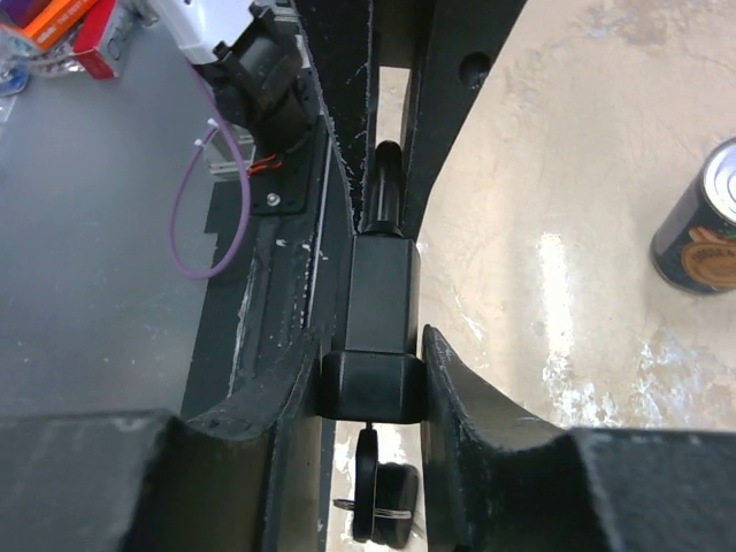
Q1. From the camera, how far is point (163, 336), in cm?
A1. 45.5

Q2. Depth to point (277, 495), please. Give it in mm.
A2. 75

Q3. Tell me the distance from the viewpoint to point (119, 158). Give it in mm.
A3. 570

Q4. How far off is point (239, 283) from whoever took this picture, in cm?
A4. 45.6

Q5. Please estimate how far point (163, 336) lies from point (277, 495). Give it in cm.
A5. 42.9

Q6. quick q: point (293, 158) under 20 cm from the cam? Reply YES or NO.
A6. NO

